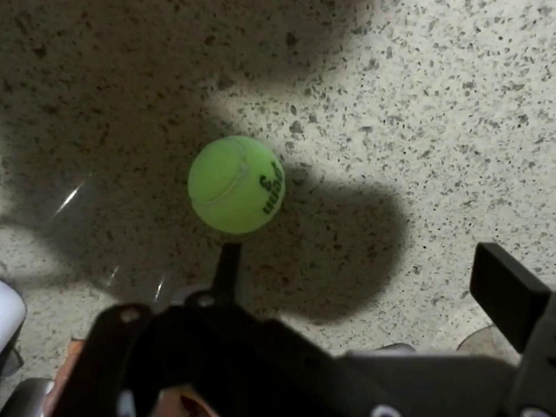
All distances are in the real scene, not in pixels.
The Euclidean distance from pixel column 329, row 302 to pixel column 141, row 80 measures 25.4 cm.
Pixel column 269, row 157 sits 28.3 cm from the camera.
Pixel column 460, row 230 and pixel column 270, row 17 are 22.7 cm apart.
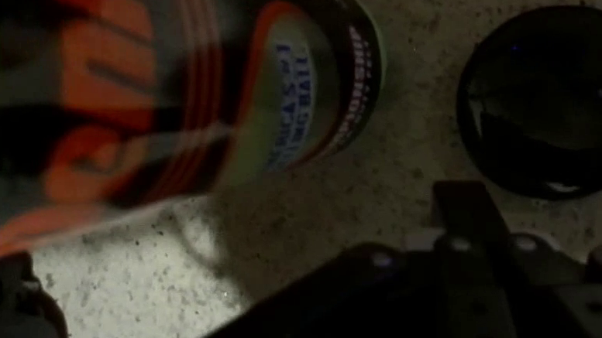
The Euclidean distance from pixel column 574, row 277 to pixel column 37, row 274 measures 35.6 cm.
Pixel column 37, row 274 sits 38.3 cm from the camera.
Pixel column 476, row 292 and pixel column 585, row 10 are 15.4 cm apart.
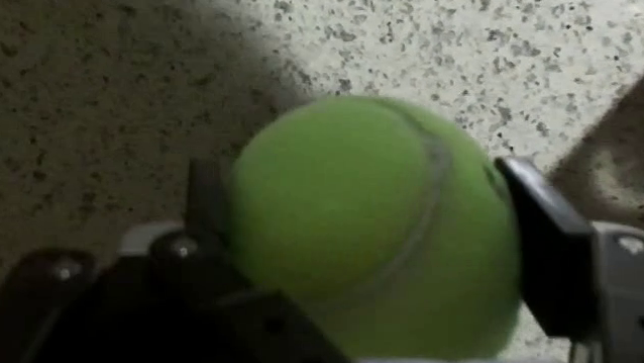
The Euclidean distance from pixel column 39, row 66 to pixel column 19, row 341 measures 28.7 cm.
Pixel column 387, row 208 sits 14.4 cm from the camera.
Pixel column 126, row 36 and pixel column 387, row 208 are 24.1 cm apart.
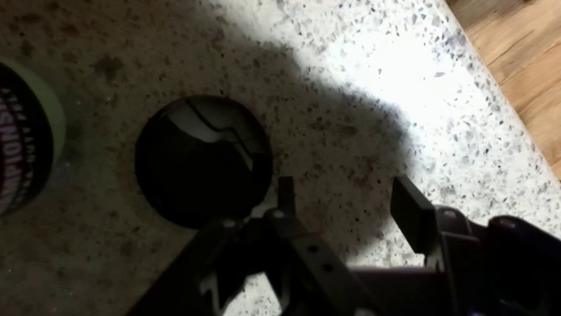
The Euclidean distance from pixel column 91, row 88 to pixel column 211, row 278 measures 14.1 cm.
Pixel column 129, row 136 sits 18.4 cm from the camera.
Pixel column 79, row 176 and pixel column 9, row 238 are 6.1 cm apart.
